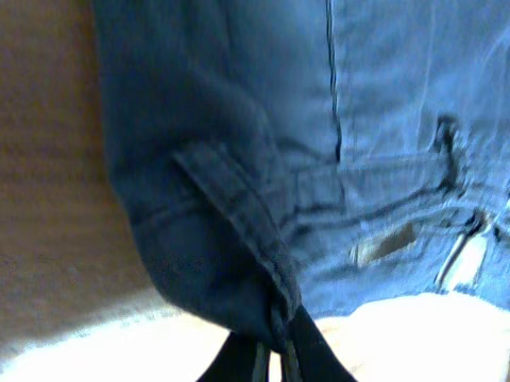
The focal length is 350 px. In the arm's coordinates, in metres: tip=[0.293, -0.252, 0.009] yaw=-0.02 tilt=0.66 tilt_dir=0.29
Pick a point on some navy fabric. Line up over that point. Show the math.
Navy fabric: pixel (320, 122)
Where the gripper would land: (229, 278)
Offset right in the image ≈ 0.038 m
Offset up in the image ≈ 0.050 m
Image right, in the arm's axes = (cos(yaw), sin(yaw)) = (cos(-0.02), sin(-0.02)) = (1.000, -0.020)
Image up, in the arm's axes = (-sin(yaw), cos(yaw)) = (0.020, 1.000)
Move = offset right × image right + offset up × image up = 0.038 × (1.000, -0.020) + 0.050 × (0.020, 1.000) = (0.039, 0.049) m
Target = tip + move = (0.293, -0.252) + (0.039, 0.049) = (0.332, -0.203) m
Length of the move = √(0.039² + 0.049²) = 0.063 m
Lined up before the move (within 0.02 m)? 0.063 ≥ 0.02, so no
